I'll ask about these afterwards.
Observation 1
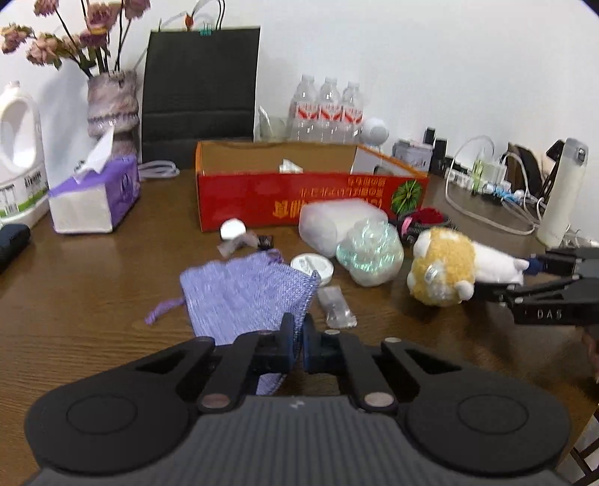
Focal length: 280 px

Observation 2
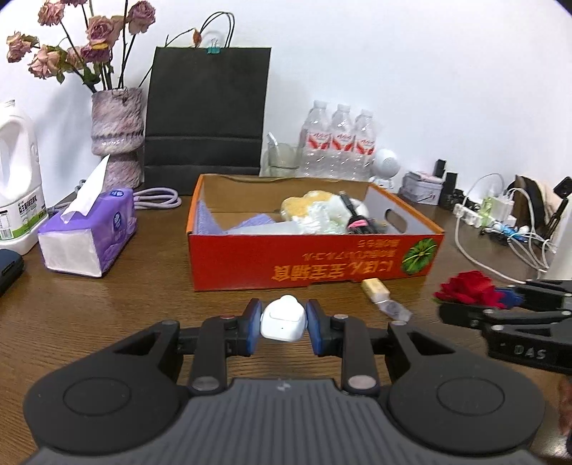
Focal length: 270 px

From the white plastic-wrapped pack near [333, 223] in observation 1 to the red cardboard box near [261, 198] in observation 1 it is 91 mm.
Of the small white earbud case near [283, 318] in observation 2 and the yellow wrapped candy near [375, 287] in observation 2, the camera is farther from the yellow wrapped candy.
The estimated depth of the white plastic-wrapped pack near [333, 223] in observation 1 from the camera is 284 mm.
